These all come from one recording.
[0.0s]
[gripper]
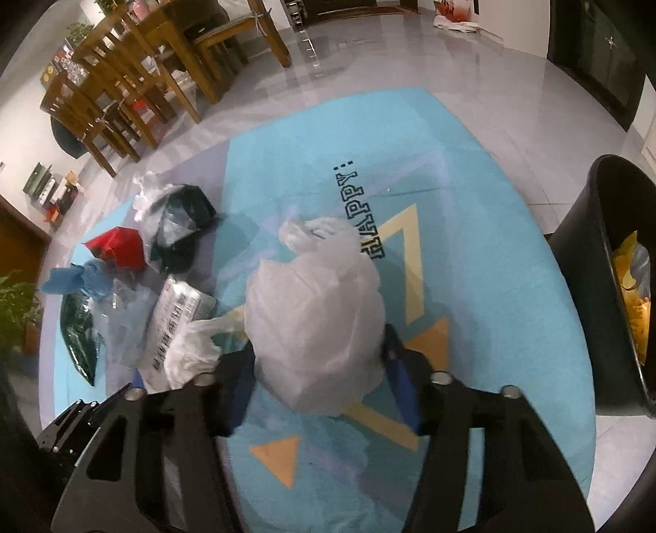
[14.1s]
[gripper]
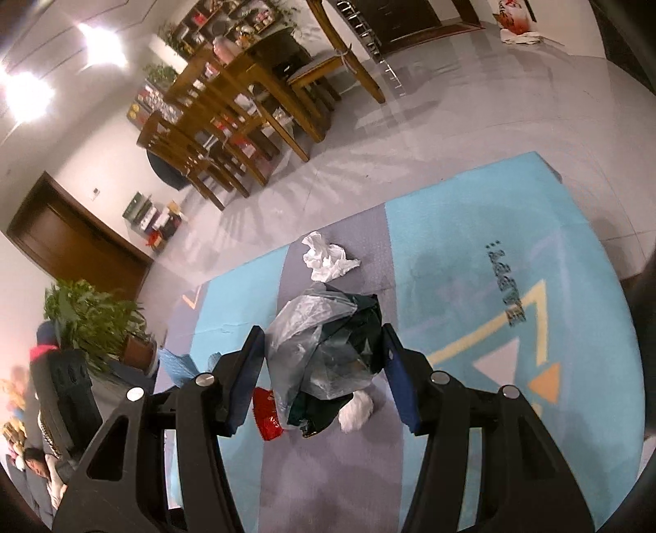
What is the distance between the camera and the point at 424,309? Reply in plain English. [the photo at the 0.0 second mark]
Looks like 136 mm.
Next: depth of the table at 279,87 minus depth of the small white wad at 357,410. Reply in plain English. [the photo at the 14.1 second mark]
The table at 279,87 is 953 mm farther back.
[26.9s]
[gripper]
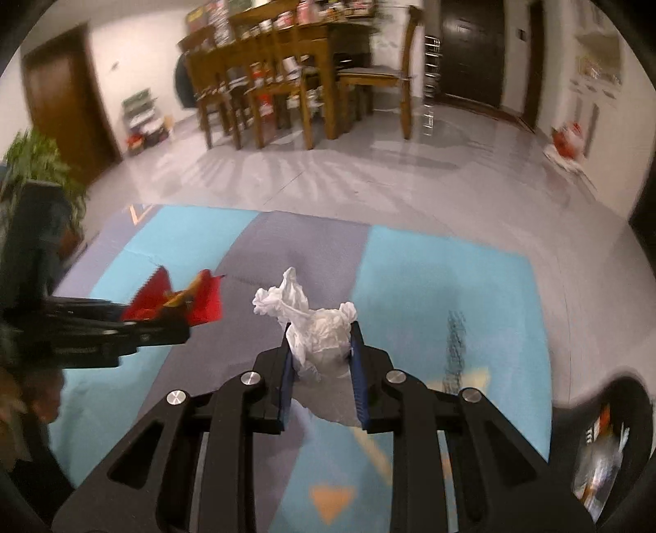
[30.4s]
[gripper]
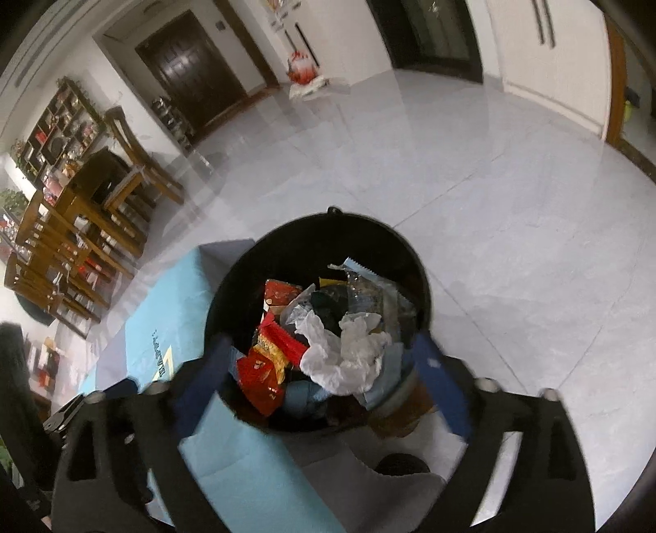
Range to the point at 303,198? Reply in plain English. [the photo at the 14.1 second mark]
Roughly 1161 mm from the viewpoint.
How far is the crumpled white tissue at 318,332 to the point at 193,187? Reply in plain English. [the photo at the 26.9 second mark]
Best guess: 1337 mm.
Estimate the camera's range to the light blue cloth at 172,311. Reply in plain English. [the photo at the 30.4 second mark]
352 mm from the camera.
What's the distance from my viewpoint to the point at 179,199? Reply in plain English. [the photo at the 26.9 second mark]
About 1092 mm.
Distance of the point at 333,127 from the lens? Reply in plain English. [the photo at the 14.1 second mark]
The point at 333,127 sits about 1486 mm away.
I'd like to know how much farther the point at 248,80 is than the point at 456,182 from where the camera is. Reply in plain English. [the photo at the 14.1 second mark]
768 mm more distance.
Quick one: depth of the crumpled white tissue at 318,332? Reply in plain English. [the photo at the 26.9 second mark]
Depth: 111 mm.
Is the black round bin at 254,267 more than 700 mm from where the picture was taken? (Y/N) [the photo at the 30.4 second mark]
N
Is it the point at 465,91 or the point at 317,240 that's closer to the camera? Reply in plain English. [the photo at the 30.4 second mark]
The point at 317,240, I think.
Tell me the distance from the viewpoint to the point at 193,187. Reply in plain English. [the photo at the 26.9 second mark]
Estimated at 1161 mm.
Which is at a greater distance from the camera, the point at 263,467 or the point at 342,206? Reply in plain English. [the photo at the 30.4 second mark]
The point at 342,206 is more distant.
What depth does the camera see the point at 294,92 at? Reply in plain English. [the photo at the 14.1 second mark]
I'd estimate 1277 mm.
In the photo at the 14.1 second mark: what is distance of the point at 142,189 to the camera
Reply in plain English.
Depth: 2402 mm.
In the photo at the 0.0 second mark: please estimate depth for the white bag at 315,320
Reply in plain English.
Approximately 91 mm.
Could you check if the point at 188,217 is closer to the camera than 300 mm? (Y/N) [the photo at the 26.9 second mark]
N
